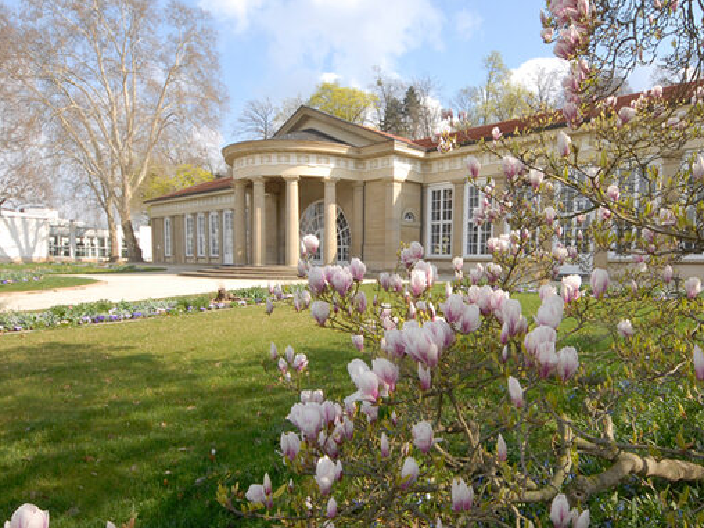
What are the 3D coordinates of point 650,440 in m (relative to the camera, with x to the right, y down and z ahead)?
(1.67, 0.98, 2.64)

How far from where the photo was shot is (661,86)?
3.04m

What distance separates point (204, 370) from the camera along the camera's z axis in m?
5.54

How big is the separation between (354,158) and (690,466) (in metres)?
19.9

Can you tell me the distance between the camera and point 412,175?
20924 millimetres

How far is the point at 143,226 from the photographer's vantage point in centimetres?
5916

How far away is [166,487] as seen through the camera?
289cm

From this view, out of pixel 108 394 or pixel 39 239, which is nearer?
pixel 108 394

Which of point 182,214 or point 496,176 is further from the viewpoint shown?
point 182,214

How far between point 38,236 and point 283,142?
3626 cm

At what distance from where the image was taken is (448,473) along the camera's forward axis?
1714 millimetres

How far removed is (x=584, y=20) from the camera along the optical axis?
228cm

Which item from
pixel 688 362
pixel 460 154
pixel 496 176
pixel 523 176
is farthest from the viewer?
pixel 460 154

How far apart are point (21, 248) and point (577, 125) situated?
5195 cm

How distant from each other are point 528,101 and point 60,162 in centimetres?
2904

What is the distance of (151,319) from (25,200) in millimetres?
22431

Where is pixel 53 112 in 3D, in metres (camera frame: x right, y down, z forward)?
(-13.03, -6.60, 25.72)

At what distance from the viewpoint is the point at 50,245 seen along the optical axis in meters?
49.6

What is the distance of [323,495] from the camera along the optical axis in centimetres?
149

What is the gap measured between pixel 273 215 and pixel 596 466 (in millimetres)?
25282

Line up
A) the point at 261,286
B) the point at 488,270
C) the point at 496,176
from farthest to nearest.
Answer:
the point at 261,286 → the point at 496,176 → the point at 488,270

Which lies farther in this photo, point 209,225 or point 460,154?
point 209,225

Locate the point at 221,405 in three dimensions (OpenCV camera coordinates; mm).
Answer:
(-1021, 1165, 4317)
